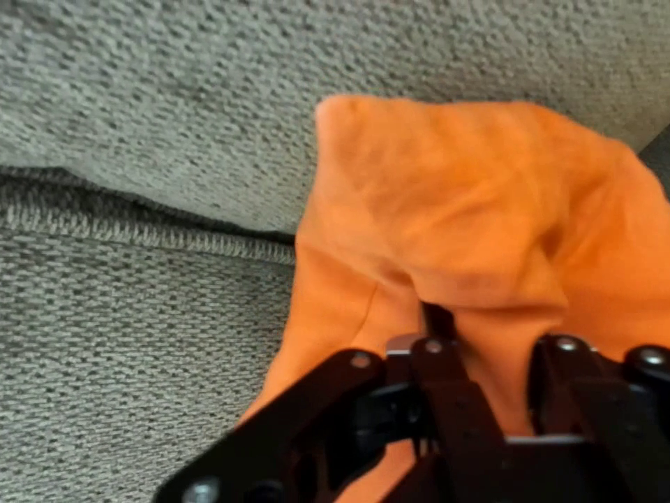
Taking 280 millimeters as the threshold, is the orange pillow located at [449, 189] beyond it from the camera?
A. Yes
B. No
B. No
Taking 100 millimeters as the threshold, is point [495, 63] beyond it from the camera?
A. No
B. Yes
B. Yes
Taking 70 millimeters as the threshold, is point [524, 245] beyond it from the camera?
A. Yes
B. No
A. Yes
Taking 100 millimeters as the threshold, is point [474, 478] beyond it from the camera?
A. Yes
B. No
B. No
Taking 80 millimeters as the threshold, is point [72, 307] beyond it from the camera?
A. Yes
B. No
A. Yes
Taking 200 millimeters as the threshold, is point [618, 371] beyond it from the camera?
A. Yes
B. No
B. No
